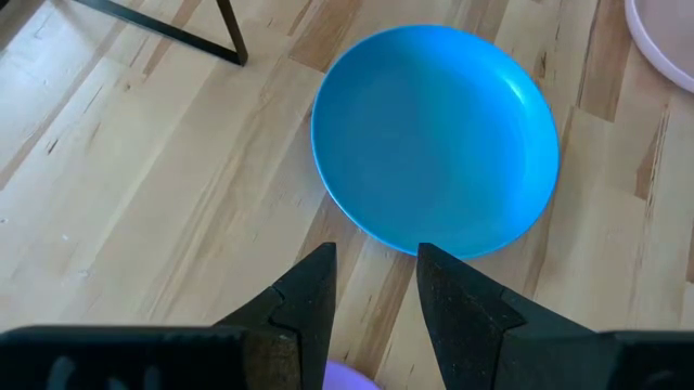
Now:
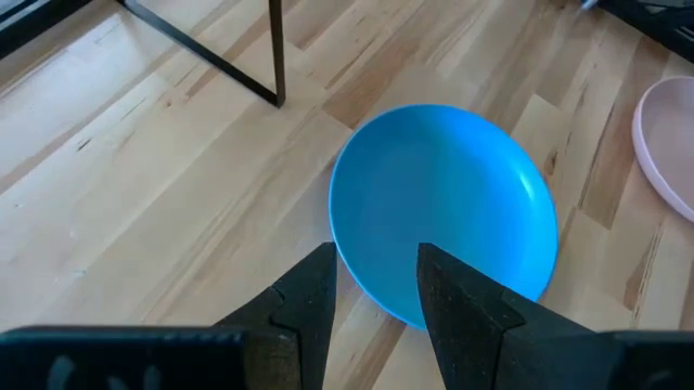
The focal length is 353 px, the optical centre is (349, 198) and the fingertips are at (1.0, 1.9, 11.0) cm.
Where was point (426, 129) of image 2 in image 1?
[403, 54]
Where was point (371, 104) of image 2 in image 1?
[339, 42]
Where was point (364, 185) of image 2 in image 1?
[348, 128]
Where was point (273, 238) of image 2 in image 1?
[267, 200]
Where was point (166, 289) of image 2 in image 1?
[172, 271]
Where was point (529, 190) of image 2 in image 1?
[522, 98]
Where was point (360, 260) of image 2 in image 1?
[359, 205]
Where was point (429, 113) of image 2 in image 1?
[403, 35]
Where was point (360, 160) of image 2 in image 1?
[338, 102]
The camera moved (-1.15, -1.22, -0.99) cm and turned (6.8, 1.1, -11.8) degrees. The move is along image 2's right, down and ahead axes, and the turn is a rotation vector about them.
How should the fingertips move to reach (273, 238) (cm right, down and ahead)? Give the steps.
In image 1: (267, 200)
Lens distortion: small
With the camera's turn undone = (267, 200) rotated by (-6.8, -1.1, 11.8) degrees = (256, 224)
Parallax in x = 256 - 273 = -17 px
Pixels from centre = 256 - 349 = -93 px
Depth = (focal length · move right - pixels from centre · move ahead) / parallax = (353 · (-1.15) - (-93) · (-0.99)) / (-17) = (-405.95 - 92.07) / (-17) = -498.02 / (-17) = 29.3 cm
Right of the camera = (x - centre x) · depth / focal length = (273 - 349) · 29.3 / 353 = -6.3 cm
Down from the camera = (y - centre y) · depth / focal length = (238 - 198) · 29.3 / 353 = 3.3 cm
Offset = (right, down, depth) - fingertips = (-6.3, 3.3, 29.3) - (1.0, 1.9, 11.0) = (-7.3, 1.4, 18.3) cm
Would the fingertips close on that exact spot? no
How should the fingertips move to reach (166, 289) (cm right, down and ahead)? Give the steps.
In image 1: (172, 271)
Lens distortion: small
With the camera's turn undone = (172, 271) rotated by (-6.8, -1.1, 11.8) degrees = (143, 276)
Parallax in x = 143 - 166 = -23 px
Pixels from centre = 143 - 349 = -206 px
Depth = (focal length · move right - pixels from centre · move ahead) / parallax = (353 · (-1.15) - (-206) · (-0.99)) / (-23) = (-405.95 - 203.94) / (-23) = -609.89 / (-23) = 26.5 cm
Right of the camera ≈ -13.9 cm
Down from the camera ≈ 7.0 cm
Offset = (right, down, depth) - fingertips = (-13.9, 7.0, 26.5) - (1.0, 1.9, 11.0) = (-14.9, 5.1, 15.5) cm
Would the fingertips close on that exact spot? no
